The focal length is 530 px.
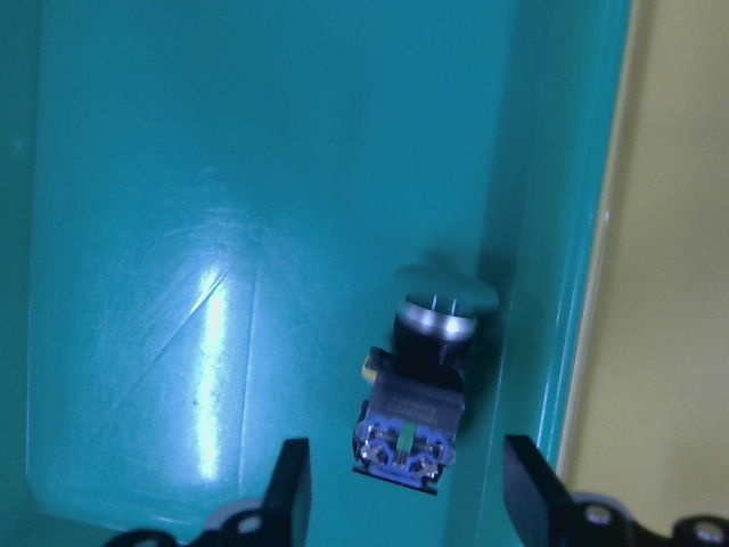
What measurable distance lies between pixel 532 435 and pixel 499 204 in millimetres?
87

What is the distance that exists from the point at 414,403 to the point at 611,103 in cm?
12.0

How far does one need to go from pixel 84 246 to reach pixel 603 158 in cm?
20.7

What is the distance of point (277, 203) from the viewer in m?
0.217

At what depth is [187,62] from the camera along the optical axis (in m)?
0.215

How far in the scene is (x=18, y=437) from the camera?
0.786 feet

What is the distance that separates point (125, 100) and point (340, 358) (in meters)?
0.139

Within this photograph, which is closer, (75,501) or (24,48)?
(24,48)

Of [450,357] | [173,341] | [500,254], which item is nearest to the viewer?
[450,357]

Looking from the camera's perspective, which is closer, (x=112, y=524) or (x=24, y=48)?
(x=24, y=48)

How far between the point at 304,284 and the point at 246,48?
0.097 meters

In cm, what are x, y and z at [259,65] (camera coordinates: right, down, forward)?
(-4.3, -8.3, 21.2)

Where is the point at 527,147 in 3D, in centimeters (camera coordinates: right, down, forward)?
(6.2, -4.8, 20.3)

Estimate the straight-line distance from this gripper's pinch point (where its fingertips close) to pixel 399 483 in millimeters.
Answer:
37

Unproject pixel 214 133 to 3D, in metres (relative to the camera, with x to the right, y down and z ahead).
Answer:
(-0.062, -0.057, 0.216)

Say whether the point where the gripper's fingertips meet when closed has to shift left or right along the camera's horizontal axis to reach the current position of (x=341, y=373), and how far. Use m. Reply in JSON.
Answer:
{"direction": "left", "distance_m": 0.023}

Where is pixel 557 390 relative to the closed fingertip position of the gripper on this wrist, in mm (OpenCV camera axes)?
(54, -17, 24)

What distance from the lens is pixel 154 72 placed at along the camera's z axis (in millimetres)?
217

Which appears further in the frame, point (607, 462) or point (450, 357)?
point (607, 462)

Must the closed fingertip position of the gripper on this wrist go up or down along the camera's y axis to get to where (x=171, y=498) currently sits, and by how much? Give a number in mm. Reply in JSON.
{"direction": "down", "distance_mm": 44}

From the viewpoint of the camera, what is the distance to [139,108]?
0.717 feet

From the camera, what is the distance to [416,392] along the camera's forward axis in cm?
18.6

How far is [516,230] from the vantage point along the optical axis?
0.206 meters

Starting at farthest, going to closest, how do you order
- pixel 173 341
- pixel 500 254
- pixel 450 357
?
pixel 173 341
pixel 500 254
pixel 450 357

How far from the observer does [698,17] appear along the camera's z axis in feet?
0.638

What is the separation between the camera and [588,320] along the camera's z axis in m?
0.209

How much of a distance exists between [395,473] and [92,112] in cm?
18.9
